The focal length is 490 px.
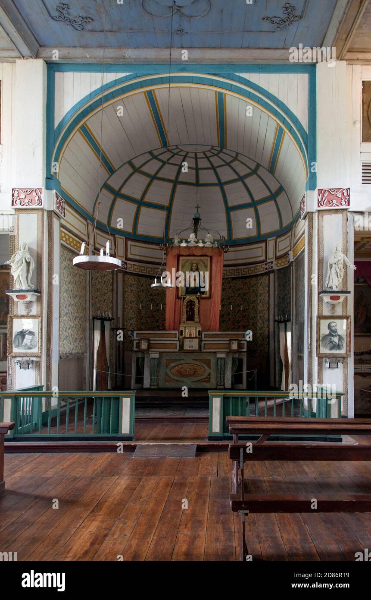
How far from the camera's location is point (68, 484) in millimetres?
5188

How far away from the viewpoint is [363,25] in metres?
7.78

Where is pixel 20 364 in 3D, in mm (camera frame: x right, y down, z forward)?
(-2825, 1107, 8344)

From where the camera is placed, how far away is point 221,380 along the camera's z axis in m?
11.8

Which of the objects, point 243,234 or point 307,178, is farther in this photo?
point 243,234

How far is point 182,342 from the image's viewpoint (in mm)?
11852

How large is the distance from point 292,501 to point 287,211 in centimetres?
1016

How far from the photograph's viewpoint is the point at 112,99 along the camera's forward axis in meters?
9.01

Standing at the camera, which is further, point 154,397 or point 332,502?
point 154,397

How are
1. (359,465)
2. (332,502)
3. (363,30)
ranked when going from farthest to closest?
1. (363,30)
2. (359,465)
3. (332,502)

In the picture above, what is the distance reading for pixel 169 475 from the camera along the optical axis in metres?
5.57

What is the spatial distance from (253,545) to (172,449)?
3036 mm

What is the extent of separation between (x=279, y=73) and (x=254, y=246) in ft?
19.3

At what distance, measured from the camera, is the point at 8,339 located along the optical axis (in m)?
8.45

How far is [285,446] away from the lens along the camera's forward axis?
4008 mm

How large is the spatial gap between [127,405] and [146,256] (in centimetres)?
782

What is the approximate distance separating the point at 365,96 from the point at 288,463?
254 inches

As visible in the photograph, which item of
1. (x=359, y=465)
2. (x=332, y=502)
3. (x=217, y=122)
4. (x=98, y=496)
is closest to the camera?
(x=332, y=502)

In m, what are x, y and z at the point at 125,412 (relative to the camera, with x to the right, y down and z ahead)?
(-0.85, 1.59, 6.91)

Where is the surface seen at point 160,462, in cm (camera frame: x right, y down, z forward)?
(-31, 203, 613)

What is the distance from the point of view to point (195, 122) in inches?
406

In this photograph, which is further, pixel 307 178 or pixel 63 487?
pixel 307 178

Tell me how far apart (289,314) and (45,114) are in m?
6.87
